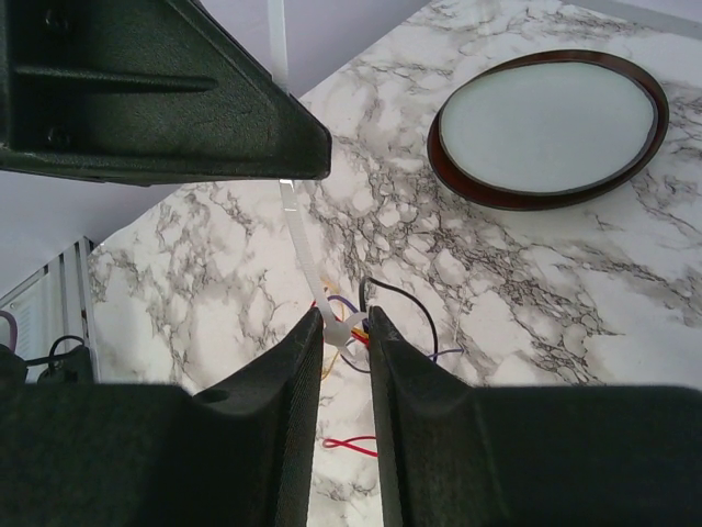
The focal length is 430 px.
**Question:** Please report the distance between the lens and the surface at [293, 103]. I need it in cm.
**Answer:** 10.9cm

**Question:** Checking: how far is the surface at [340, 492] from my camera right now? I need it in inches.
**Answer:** 12.6in

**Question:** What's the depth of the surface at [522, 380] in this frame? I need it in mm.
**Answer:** 313mm

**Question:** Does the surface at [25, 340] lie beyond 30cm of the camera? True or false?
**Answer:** true

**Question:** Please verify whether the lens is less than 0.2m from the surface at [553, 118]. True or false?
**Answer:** false

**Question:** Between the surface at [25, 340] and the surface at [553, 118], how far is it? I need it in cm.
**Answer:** 69.9cm

